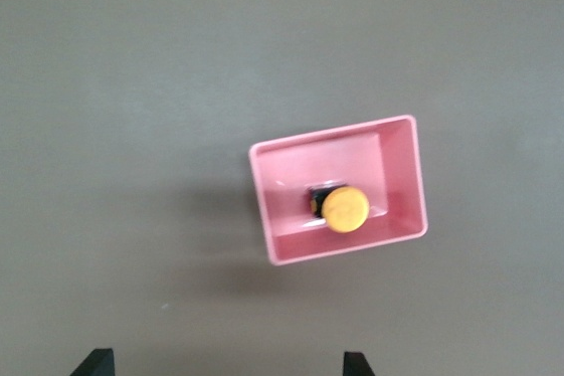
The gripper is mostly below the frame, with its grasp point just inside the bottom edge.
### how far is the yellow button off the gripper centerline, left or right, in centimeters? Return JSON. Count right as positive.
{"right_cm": 8.7}

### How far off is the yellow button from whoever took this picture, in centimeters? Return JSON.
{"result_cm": 32.7}

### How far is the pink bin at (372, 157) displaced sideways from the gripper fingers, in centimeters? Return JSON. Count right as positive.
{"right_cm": 13.2}

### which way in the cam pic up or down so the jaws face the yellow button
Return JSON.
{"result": "up"}

